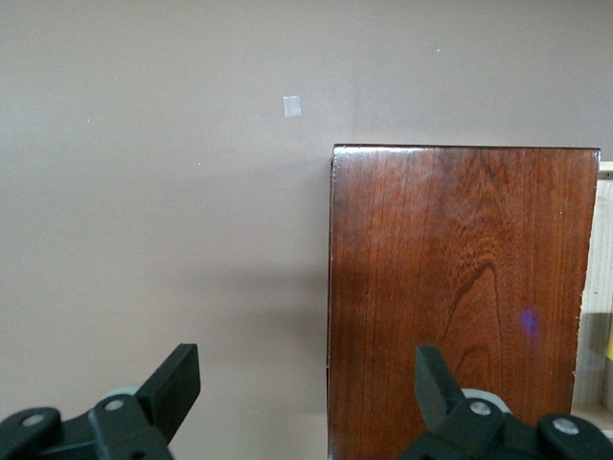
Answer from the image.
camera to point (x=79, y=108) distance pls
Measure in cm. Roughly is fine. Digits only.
56
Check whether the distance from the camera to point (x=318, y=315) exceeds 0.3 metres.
Yes.
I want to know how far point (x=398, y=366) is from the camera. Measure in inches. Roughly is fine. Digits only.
15
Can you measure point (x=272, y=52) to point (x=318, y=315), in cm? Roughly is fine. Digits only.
41
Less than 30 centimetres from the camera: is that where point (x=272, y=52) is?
No.
